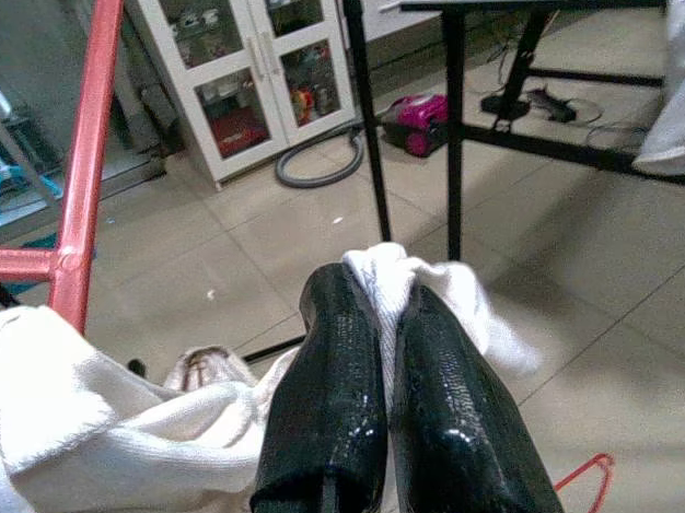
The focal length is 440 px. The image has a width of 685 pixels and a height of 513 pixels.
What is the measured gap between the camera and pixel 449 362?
0.07 metres

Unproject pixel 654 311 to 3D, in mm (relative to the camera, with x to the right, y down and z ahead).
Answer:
(654, 114, 926)

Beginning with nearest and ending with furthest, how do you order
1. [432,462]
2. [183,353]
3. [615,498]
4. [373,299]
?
1. [432,462]
2. [373,299]
3. [615,498]
4. [183,353]

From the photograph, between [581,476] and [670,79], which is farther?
[581,476]

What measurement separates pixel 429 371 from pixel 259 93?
1.69 meters

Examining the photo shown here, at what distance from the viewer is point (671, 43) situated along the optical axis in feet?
1.53

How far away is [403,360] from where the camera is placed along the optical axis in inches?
2.74

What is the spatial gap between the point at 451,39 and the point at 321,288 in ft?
2.63

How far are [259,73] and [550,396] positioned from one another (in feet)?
4.49

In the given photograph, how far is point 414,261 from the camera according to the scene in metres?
0.10

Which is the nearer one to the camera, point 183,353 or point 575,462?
point 575,462

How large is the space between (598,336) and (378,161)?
1.900ft

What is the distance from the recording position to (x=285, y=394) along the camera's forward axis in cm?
6.4

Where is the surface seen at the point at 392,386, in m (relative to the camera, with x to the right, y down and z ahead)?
(0.008, 0.021, 0.072)

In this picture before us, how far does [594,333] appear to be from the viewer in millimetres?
919

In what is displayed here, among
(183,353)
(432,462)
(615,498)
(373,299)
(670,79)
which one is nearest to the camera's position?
(432,462)

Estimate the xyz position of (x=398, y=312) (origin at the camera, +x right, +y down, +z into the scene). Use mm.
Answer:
(10, 10, 79)

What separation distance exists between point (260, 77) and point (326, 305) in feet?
5.48

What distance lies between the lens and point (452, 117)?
83.2 cm

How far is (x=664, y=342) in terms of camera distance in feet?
2.86

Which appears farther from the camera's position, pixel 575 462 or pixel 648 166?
pixel 575 462

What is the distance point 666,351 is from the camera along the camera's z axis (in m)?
0.86
